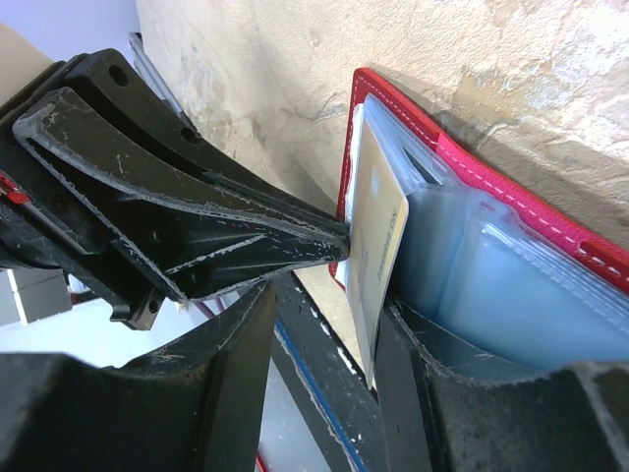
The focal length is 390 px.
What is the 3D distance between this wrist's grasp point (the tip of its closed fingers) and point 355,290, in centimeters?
1.7

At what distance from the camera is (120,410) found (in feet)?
0.143

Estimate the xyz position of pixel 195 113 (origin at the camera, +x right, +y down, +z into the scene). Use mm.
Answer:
(-124, -125, 375)

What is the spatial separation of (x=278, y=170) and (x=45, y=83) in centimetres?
12.5

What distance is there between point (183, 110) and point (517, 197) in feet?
1.325

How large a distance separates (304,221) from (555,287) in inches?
3.89

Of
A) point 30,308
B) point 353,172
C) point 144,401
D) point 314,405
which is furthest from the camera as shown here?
point 30,308

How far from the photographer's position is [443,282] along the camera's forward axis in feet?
0.355

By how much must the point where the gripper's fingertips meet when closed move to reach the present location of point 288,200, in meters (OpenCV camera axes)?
(-0.013, -0.035, 0.013)

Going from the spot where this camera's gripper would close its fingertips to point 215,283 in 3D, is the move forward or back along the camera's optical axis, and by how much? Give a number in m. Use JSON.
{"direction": "forward", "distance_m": 0.031}

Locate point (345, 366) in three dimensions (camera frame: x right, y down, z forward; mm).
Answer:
(13, 70, 219)

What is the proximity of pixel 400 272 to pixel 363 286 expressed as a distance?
2.3 centimetres

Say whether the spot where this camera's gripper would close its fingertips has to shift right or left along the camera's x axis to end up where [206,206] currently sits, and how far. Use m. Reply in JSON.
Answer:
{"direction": "left", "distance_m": 0.042}

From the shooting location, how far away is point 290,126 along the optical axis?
20.5 centimetres

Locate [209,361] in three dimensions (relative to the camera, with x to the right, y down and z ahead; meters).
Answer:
(-0.021, 0.022, 0.072)

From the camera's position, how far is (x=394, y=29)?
12.4 centimetres

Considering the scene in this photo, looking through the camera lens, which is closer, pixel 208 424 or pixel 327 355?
pixel 208 424

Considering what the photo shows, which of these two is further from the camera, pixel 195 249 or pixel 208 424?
pixel 195 249

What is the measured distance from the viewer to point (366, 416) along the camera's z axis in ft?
0.696

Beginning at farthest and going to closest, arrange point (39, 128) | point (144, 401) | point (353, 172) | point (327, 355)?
point (327, 355)
point (353, 172)
point (39, 128)
point (144, 401)

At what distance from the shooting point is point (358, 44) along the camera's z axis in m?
0.141

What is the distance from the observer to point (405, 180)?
0.103 m

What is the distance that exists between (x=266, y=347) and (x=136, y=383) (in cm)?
8.7

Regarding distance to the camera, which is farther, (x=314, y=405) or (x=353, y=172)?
(x=314, y=405)

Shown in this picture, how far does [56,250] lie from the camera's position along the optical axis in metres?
0.141

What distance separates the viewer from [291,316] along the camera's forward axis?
0.898 feet

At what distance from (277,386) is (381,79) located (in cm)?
28.7
